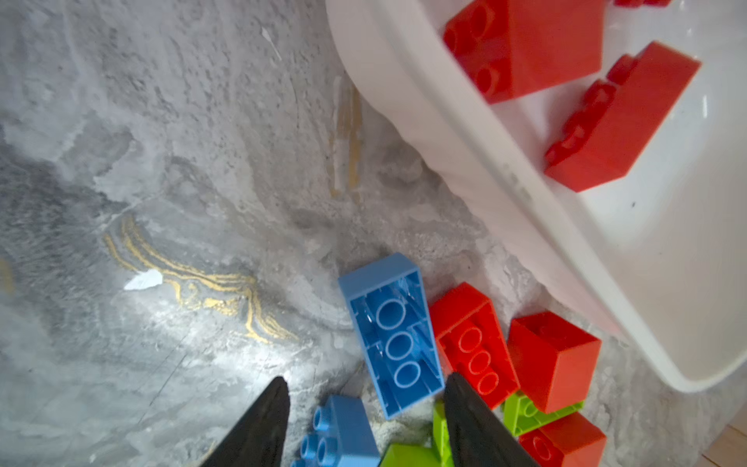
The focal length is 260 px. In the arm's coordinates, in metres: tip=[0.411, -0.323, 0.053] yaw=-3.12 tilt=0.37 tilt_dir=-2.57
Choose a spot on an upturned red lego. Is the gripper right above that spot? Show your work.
Upturned red lego: pixel (473, 343)
Spot straight below the gripper: (338, 330)
Gap right in the image ≈ 0.065 m
Gap up in the image ≈ -0.007 m
Image right, in the arm's axes = (cos(yaw), sin(yaw)) = (cos(-3.12), sin(-3.12)) = (-1.000, -0.022)
Image up, in the arm's axes = (-sin(yaw), cos(yaw)) = (0.022, -1.000)
Move = gap right * image right + gap up * image up = 0.065 * (-1.000, -0.022) + (-0.007) * (0.022, -1.000) = (-0.065, 0.006) m
Target = tip + move = (0.411, -0.323) + (-0.065, 0.006) = (0.346, -0.317) m
Distance to move = sqrt((-0.065)^2 + 0.006^2) = 0.065 m
Lined up (within 0.02 m)? 0.065 >= 0.02, so no
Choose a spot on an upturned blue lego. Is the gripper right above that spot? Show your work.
Upturned blue lego: pixel (390, 335)
Spot straight below the gripper: (338, 330)
Gap right in the image ≈ 0.018 m
Gap up in the image ≈ 0.008 m
Image right, in the arm's axes = (cos(yaw), sin(yaw)) = (cos(-3.12), sin(-3.12)) = (-1.000, -0.022)
Image up, in the arm's axes = (-sin(yaw), cos(yaw)) = (0.022, -1.000)
Move = gap right * image right + gap up * image up = 0.018 * (-1.000, -0.022) + 0.008 * (0.022, -1.000) = (-0.018, -0.008) m
Target = tip + move = (0.411, -0.323) + (-0.018, -0.008) = (0.393, -0.331) m
Distance to move = sqrt((-0.018)^2 + (-0.008)^2) = 0.01970 m
Lined up (within 0.02 m)? 0.01970 < 0.02, so yes
